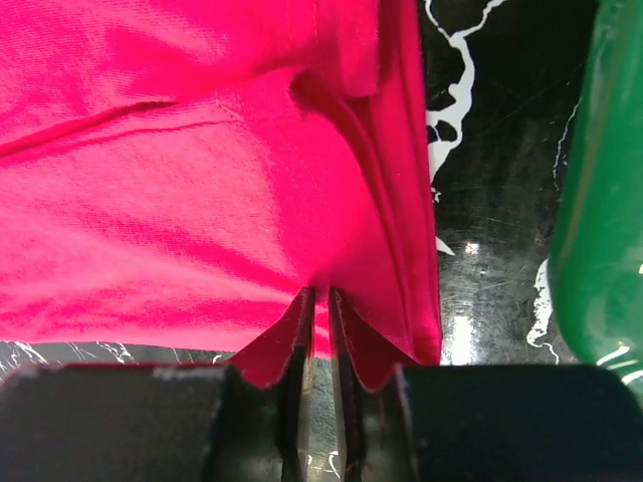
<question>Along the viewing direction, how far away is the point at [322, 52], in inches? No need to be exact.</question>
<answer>Depth: 4 inches.</answer>
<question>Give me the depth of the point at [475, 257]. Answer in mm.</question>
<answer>It's 123 millimetres away.</answer>
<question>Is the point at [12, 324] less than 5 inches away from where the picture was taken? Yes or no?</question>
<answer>No</answer>
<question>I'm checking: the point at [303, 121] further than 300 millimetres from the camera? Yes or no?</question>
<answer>No</answer>
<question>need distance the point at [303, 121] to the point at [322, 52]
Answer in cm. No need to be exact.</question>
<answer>That's roughly 2 centimetres.</answer>
